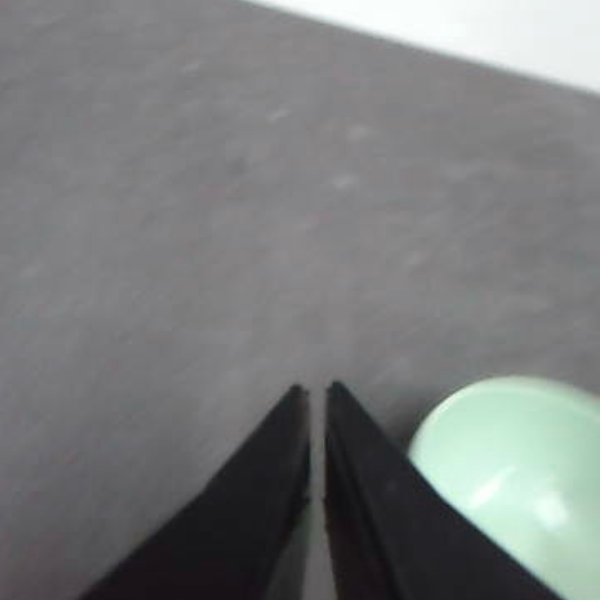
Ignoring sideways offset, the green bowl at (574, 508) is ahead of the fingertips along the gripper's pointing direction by 180 mm.
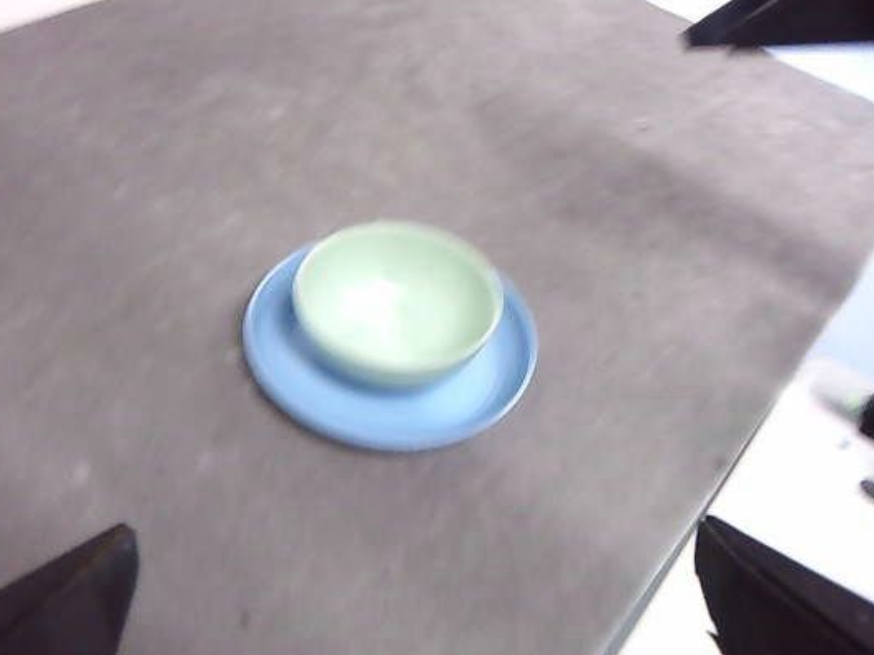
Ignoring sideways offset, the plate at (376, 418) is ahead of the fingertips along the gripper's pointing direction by 343 mm.
